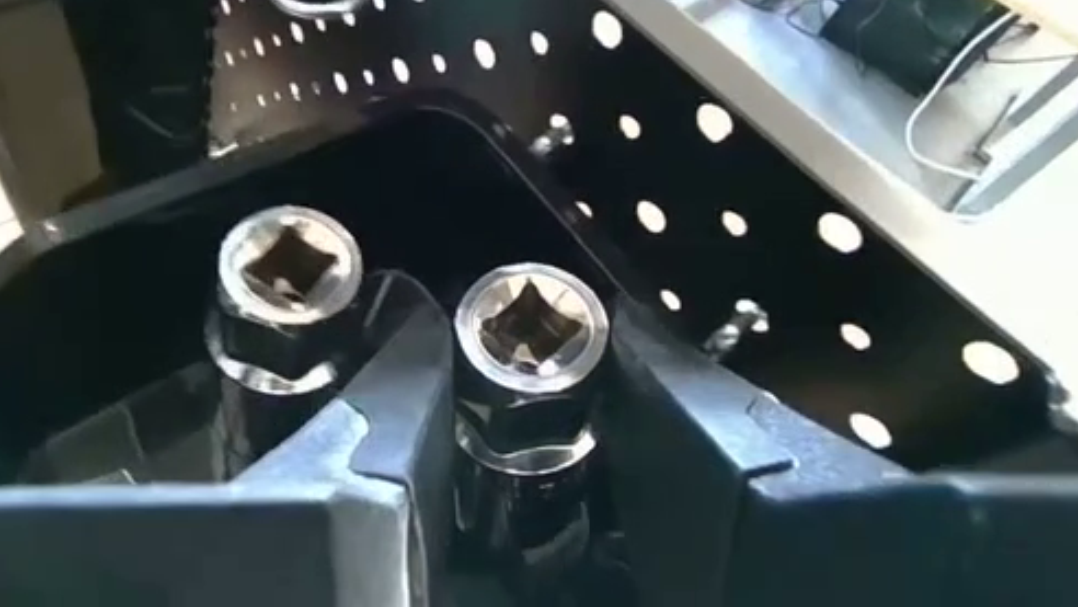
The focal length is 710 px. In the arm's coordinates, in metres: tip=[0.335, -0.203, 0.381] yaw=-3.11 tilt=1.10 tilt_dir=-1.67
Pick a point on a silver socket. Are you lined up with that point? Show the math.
Silver socket: pixel (531, 345)
Going straight down, the gripper lands at: (530, 336)
Error right in the image ≈ -0.003 m
Error up in the image ≈ -0.009 m
Image right, in the arm's axes = (cos(yaw), sin(yaw)) = (cos(-3.11), sin(-3.11)) = (-1.000, -0.032)
Image up, in the arm's axes = (-sin(yaw), cos(yaw)) = (0.032, -1.000)
Move = error right × image right + error up × image up = -0.003 × (-1.000, -0.032) + (-0.009) × (0.032, -1.000) = (0.003, 0.009) m
Goal = tip + move = (0.335, -0.203) + (0.003, 0.009) = (0.338, -0.194) m
Length of the move = √(0.003² + 0.009²) = 0.009 m
Lined up (within 0.02 m)? 0.009 < 0.02, so yes
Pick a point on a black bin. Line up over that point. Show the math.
Black bin: pixel (33, 323)
Going straight down, the gripper lands at: (530, 336)
Error right in the image ≈ -0.077 m
Error up in the image ≈ 0.004 m
Image right, in the arm's axes = (cos(yaw), sin(yaw)) = (cos(-3.11), sin(-3.11)) = (-1.000, -0.032)
Image up, in the arm's axes = (-sin(yaw), cos(yaw)) = (0.032, -1.000)
Move = error right × image right + error up × image up = -0.077 × (-1.000, -0.032) + 0.004 × (0.032, -1.000) = (0.077, -0.002) m
Goal = tip + move = (0.335, -0.203) + (0.077, -0.002) = (0.412, -0.205) m
Length of the move = √(0.077² + (-0.002)²) = 0.077 m
Lined up before moving (within 0.02 m)? 0.077 ≥ 0.02, so no
